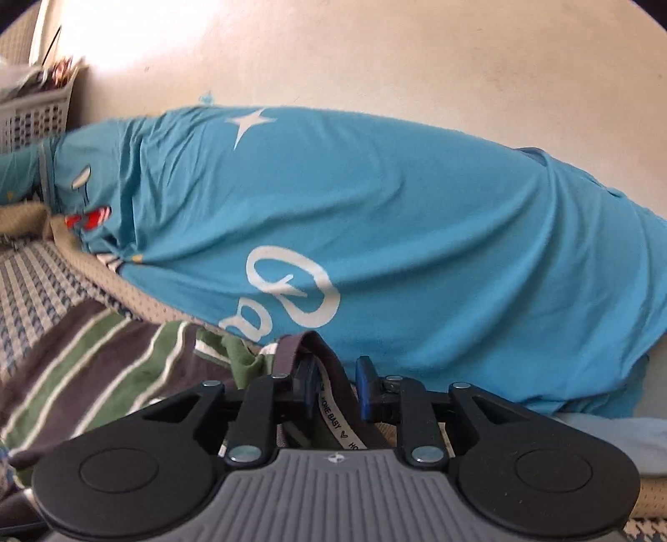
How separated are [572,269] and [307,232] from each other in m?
0.160

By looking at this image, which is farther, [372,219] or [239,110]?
[239,110]

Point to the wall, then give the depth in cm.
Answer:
(375, 54), 20.9 cm

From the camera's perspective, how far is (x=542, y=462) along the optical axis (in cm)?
4.6

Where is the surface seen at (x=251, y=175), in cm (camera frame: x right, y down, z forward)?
(-6.0, -8.1, 20.5)

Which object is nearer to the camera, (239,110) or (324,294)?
(324,294)

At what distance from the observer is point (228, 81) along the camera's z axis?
277mm

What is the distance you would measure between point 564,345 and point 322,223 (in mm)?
162

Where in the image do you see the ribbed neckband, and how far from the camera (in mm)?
[329, 375], 140 mm

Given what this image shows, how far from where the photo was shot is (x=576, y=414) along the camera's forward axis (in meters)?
0.135

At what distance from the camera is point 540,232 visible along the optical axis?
0.138 metres

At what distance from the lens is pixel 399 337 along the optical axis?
0.593 ft

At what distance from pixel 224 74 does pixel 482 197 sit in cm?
31.0

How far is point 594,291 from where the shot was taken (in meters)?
0.127

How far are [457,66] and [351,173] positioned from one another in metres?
0.139

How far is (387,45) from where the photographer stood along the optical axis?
20.1cm

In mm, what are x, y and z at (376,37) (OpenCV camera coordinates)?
(35, -217, 201)

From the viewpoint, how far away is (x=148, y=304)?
23.6 cm

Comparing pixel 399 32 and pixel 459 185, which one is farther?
pixel 399 32
